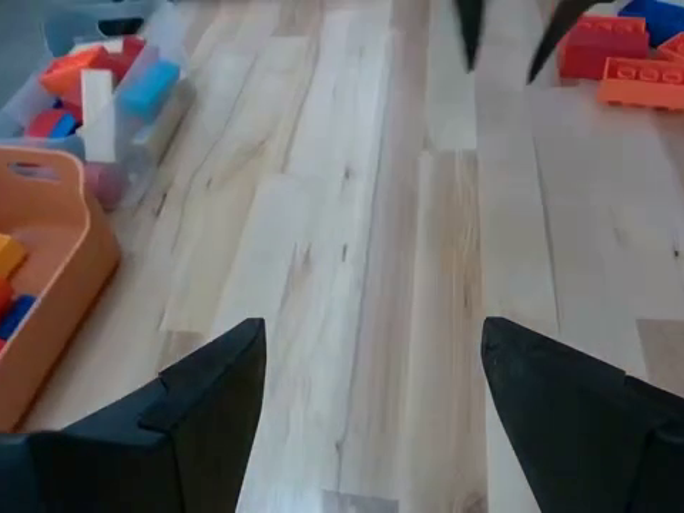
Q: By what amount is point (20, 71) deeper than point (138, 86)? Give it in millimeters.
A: 1905
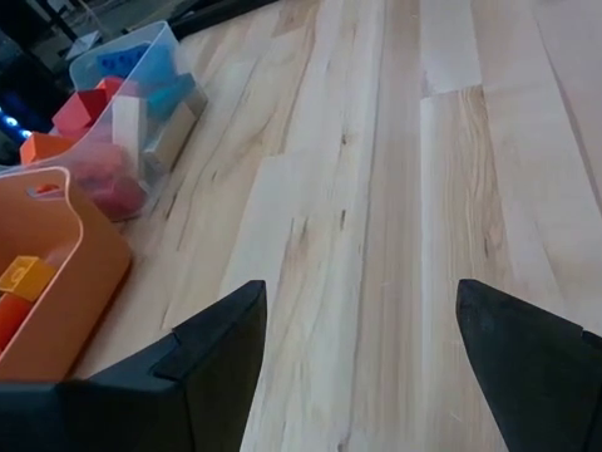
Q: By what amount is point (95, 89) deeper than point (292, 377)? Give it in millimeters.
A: 198
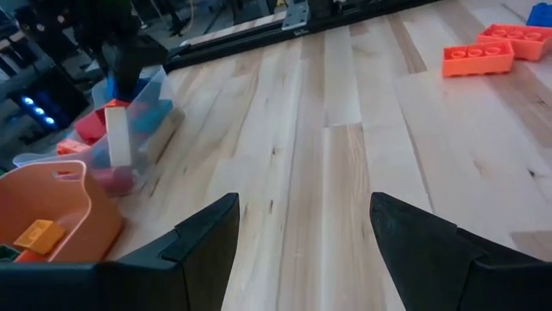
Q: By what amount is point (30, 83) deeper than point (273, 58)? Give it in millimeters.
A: 2195
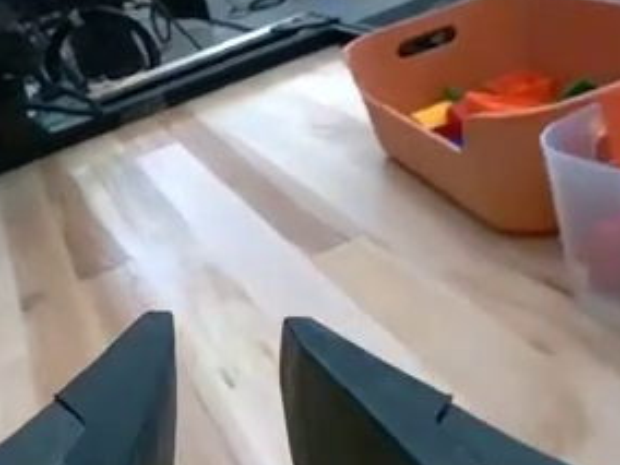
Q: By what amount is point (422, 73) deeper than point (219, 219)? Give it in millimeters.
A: 72
